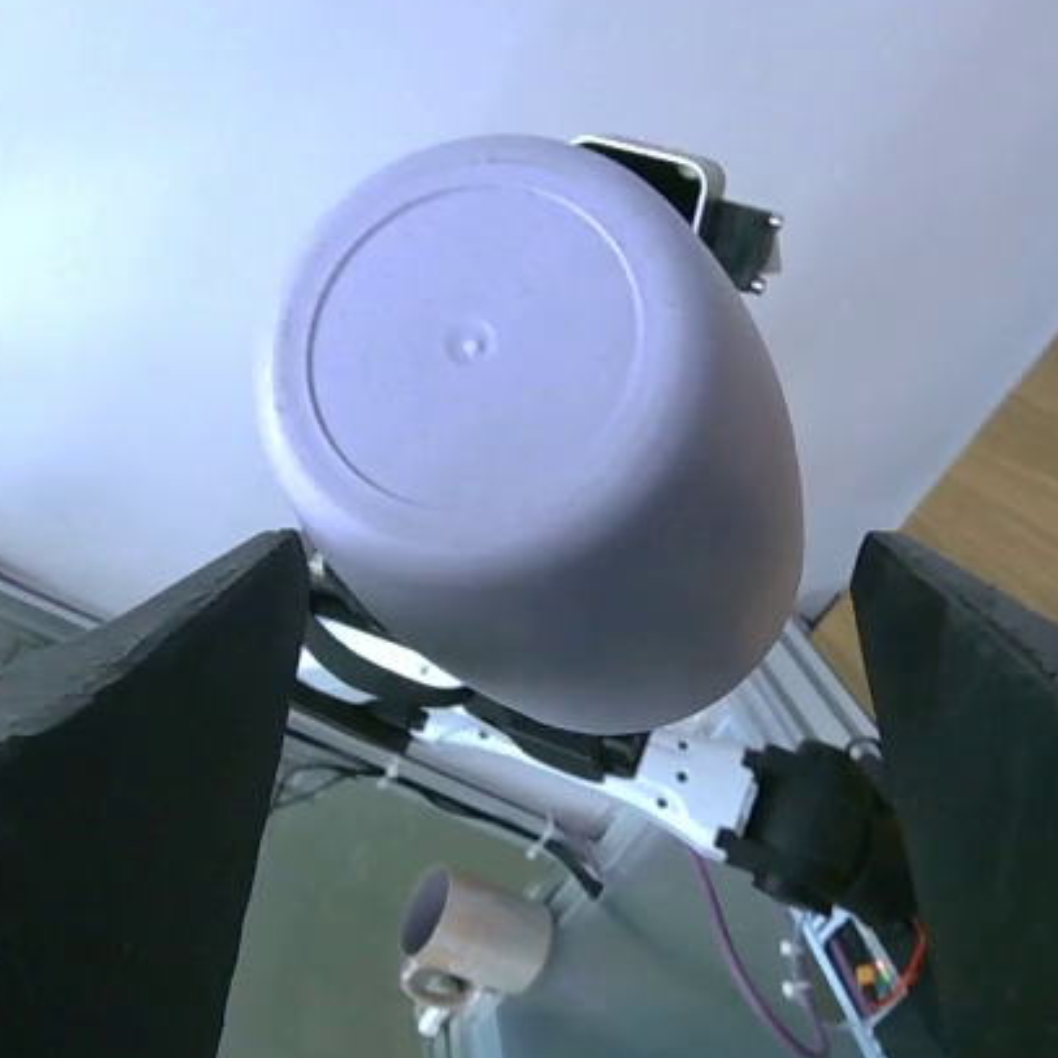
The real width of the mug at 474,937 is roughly 13 cm.
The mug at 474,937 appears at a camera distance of 91 cm.
